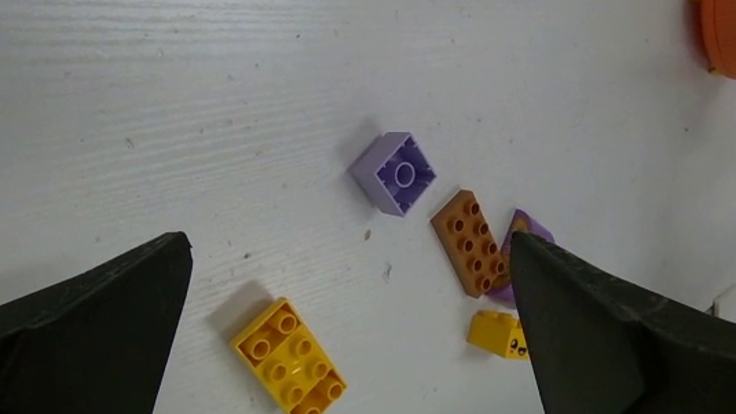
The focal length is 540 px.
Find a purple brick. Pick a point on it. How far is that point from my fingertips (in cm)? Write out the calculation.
Where the fingertips would meet: at (345, 243), depth ≈ 14.9 cm
Purple brick: at (392, 171), depth ≈ 27.5 cm
Forward = object depth − fingertip depth = 27.5 − 14.9 = 12.6 cm
Right of the fingertips ≈ 1.9 cm
Down from the fingertips ≈ -2.3 cm
Straight-line distance = √(forward² + right² + down²) = √(12.6² + 1.9² + (-2.3)²) = 12.9 cm
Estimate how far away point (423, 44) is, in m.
0.306
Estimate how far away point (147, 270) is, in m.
0.124
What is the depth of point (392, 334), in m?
0.312
